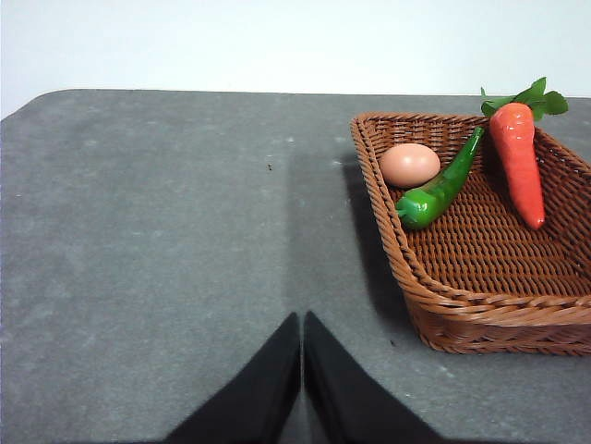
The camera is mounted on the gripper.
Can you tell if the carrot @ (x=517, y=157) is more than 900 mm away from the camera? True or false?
false
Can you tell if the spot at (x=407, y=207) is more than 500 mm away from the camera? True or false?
false
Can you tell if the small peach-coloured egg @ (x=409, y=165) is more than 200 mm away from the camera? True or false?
true
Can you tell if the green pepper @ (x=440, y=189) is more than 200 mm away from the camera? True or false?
true
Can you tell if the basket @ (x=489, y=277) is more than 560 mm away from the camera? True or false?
false
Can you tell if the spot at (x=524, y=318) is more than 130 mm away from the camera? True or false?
true
